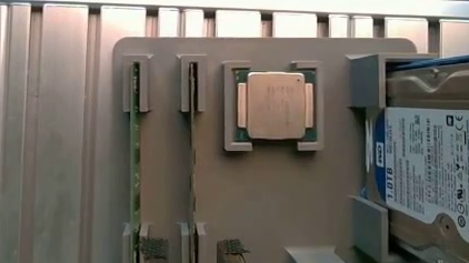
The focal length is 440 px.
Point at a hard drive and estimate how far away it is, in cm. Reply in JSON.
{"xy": [448, 157], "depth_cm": 20.6}
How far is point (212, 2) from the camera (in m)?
0.307
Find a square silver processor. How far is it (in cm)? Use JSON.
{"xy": [276, 104], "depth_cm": 28.1}
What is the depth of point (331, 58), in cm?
29.9
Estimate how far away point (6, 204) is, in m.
0.296
